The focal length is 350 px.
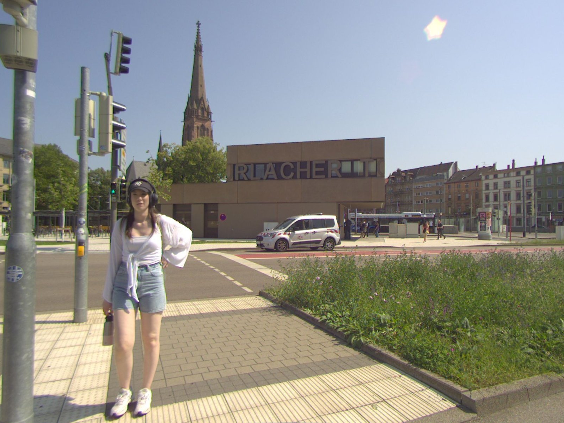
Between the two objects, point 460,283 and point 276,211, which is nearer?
point 460,283

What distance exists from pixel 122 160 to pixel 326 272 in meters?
15.1

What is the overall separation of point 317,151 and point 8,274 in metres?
21.7

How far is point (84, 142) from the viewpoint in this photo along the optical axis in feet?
17.0

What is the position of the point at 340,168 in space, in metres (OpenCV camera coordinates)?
(4.60, -3.22, 27.08)

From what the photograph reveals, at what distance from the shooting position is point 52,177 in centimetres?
2540

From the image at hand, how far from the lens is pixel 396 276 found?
6194mm

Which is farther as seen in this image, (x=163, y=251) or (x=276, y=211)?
(x=276, y=211)

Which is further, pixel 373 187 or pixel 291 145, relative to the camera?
pixel 291 145

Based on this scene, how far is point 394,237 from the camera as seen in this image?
94.0 feet

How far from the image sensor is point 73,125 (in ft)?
17.2

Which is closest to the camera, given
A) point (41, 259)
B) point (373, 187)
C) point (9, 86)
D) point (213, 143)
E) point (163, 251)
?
point (9, 86)

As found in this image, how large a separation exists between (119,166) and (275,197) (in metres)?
13.4

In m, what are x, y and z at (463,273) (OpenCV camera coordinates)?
(3.65, 1.20, 6.86)

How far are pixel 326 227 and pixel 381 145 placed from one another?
11.1 metres

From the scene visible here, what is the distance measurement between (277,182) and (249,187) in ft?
8.20

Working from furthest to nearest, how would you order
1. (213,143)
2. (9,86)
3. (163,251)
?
(213,143)
(163,251)
(9,86)

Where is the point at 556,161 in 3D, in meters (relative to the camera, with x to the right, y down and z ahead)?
(5.19, -0.90, 6.41)

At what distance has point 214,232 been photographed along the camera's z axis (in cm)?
2958

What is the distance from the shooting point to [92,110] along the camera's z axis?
5236mm

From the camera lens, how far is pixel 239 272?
9267 millimetres

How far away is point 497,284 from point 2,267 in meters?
11.9

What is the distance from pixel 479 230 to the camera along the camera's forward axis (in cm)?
3092
